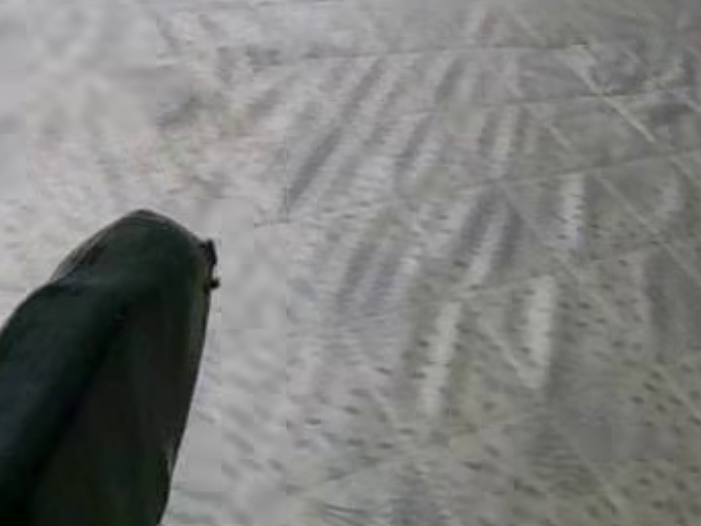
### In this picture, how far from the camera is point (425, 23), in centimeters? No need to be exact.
Depth: 81 centimeters.

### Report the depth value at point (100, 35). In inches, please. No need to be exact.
Maybe 28 inches.

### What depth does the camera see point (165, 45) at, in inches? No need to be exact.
It's 28 inches away.

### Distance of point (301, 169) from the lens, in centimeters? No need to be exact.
Its depth is about 63 centimeters.

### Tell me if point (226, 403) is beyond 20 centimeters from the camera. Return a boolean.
true

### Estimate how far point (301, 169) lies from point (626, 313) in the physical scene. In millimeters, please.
It's about 261 millimeters.

